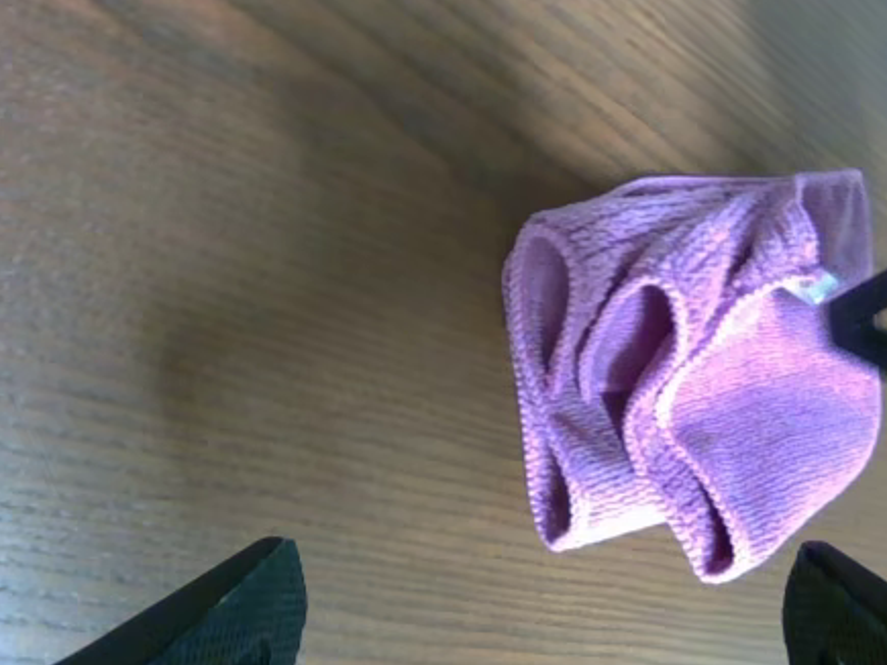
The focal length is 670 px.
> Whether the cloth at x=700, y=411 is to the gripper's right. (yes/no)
Yes
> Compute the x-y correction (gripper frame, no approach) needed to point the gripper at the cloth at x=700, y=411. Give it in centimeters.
Right: 4.7 cm, then down: 3.1 cm
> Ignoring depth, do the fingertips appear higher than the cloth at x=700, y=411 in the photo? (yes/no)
No
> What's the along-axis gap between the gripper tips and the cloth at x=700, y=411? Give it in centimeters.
9.3 cm
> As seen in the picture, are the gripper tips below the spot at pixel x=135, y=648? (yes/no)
No
